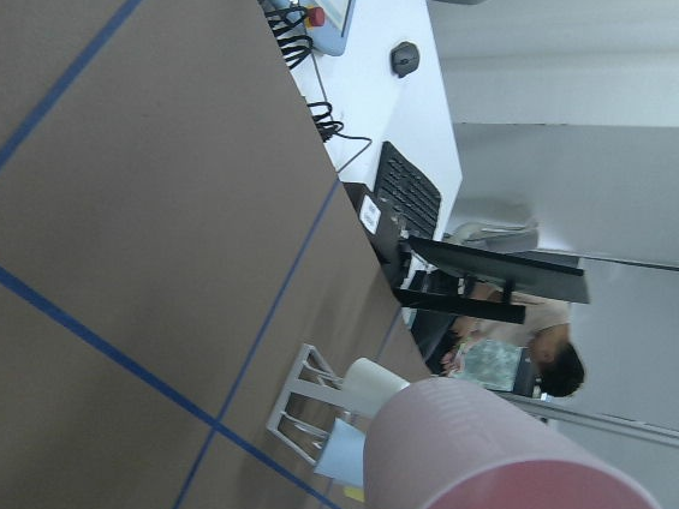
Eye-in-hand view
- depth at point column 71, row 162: 18 in.
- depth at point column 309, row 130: 30 in.
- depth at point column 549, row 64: 93 in.
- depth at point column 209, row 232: 24 in.
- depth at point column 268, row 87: 26 in.
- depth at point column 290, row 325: 31 in.
